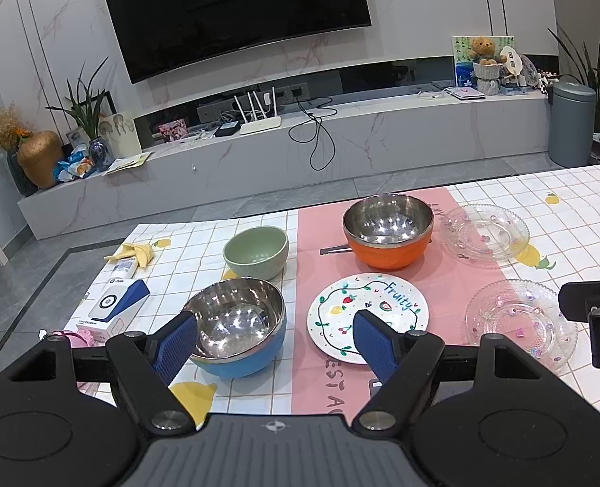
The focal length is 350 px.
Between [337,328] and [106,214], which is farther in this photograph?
[106,214]

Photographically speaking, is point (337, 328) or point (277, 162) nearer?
point (337, 328)

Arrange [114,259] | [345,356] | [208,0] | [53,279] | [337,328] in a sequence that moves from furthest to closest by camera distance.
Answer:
[53,279] > [208,0] > [114,259] > [337,328] > [345,356]

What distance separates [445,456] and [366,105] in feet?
5.482

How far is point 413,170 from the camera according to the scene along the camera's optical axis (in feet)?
5.130

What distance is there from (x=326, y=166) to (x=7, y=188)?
2.011 meters

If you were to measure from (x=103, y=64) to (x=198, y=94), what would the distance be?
1.867ft

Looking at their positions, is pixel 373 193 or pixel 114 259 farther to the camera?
pixel 373 193

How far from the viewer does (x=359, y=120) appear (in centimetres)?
145.2

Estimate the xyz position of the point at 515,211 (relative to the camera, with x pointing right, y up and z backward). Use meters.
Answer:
(0.372, 0.052, -0.525)

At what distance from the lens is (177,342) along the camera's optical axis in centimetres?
11.3

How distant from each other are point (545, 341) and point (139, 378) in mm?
405

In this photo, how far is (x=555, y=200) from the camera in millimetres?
517

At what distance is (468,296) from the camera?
0.405 metres

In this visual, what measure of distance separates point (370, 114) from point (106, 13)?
142.2 cm

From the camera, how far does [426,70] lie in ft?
5.137

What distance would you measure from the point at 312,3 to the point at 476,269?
4.519ft

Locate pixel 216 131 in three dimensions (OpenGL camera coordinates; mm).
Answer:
(-391, 533, -1589)

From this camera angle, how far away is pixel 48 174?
1627 millimetres

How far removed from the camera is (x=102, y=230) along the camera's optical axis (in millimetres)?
1719

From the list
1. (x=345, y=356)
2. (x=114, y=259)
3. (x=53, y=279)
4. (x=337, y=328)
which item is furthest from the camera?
(x=53, y=279)

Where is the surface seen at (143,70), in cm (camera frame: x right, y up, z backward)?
(-74.1, 83.5, -143.6)

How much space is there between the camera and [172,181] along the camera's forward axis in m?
1.615
